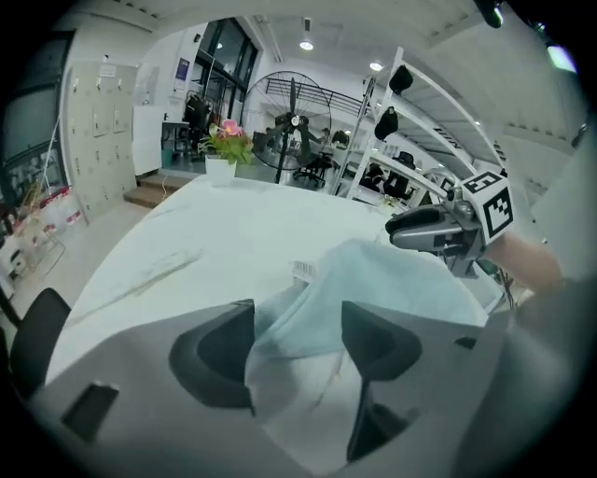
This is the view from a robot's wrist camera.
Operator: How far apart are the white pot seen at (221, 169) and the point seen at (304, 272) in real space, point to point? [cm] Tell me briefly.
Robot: roughly 29.2 centimeters
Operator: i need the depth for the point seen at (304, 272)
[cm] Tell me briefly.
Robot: About 16.6 centimeters from the camera.
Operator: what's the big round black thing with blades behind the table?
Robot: it's a large fan.
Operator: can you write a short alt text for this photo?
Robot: A fisheye view of two grippers working with a light blue cloth on a white marbled table in an indoor workspace.
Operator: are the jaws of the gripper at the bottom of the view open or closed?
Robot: open
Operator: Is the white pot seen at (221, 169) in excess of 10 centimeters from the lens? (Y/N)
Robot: Y.
